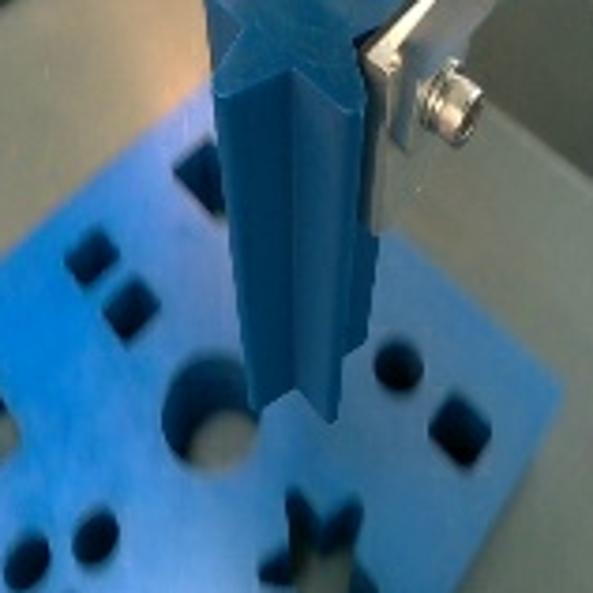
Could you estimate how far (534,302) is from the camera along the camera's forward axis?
1.082 feet

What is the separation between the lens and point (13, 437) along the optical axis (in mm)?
297

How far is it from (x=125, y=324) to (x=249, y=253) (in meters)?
0.174

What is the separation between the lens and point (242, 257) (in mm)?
134

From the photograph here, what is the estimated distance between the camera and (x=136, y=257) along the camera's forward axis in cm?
28.5

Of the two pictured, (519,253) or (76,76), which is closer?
(519,253)

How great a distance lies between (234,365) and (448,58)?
7.01 inches

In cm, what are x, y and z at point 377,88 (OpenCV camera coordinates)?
(1.5, -2.9, 10.7)

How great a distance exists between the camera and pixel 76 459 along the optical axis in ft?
0.796

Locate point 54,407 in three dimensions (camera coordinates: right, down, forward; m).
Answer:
(-0.104, 0.036, 0.252)

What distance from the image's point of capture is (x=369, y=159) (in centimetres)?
11.9

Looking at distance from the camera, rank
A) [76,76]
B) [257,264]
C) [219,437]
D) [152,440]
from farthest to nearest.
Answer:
[76,76]
[219,437]
[152,440]
[257,264]

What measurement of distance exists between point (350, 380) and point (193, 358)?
0.231ft

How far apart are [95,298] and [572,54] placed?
0.942 feet

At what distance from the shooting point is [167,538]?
0.751 feet

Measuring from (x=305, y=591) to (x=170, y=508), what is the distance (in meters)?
0.071

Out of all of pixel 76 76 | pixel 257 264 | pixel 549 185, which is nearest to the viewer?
pixel 257 264

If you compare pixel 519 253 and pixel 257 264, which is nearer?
pixel 257 264

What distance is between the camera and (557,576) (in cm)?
26.9

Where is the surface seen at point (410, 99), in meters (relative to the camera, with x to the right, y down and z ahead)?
(0.021, -0.028, 0.108)

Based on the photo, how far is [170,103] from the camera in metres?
0.402

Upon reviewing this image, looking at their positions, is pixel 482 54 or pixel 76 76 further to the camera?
pixel 76 76

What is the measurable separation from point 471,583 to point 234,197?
0.679ft
